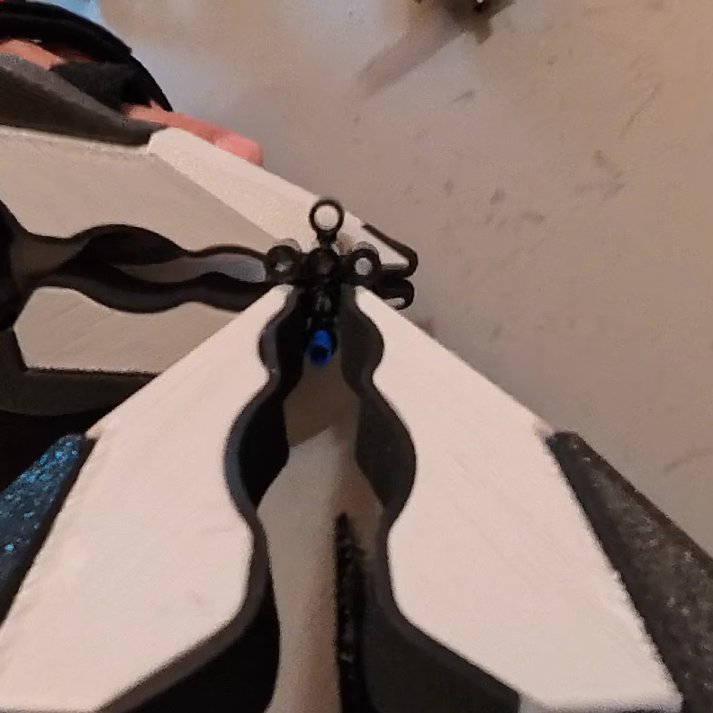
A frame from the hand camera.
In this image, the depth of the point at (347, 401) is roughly 7.8 inches.
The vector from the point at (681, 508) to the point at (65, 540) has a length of 4.3 inches.
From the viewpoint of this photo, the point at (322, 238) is 6.0 inches away.
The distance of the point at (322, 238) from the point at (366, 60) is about 4.5 inches.
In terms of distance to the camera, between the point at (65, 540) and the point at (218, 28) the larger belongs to the point at (218, 28).
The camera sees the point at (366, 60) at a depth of 9.5 inches.
